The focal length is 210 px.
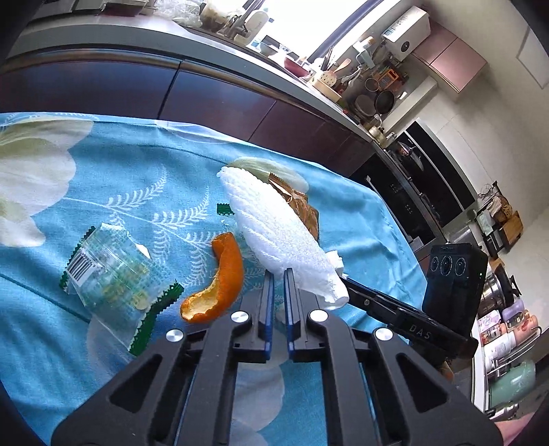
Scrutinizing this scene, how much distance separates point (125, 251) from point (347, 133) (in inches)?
47.56

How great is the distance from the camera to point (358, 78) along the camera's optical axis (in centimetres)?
134.6

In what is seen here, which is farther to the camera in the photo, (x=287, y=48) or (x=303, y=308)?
(x=287, y=48)

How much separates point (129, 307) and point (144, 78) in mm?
442

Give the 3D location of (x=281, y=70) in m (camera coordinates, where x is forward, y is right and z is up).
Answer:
(0.852, 0.020, 0.750)

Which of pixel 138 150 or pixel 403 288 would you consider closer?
pixel 138 150

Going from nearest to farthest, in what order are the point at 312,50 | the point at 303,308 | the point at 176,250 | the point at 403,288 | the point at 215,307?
the point at 303,308, the point at 215,307, the point at 176,250, the point at 403,288, the point at 312,50

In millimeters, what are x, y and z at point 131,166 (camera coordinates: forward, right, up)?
(156, -133, 50)

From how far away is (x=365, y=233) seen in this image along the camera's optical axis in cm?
38.0

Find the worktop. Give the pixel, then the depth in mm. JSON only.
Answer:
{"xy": [103, 178], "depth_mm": 131}

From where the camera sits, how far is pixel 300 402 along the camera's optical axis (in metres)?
0.125

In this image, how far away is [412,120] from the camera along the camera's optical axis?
1.480m

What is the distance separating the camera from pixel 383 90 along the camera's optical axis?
4.845 feet

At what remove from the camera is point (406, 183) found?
4.085 feet

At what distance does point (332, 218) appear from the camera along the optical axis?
13.08 inches

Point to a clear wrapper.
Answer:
(110,274)

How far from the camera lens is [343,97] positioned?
1481 mm

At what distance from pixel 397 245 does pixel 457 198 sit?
146.4 cm

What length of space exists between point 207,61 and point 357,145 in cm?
118.6
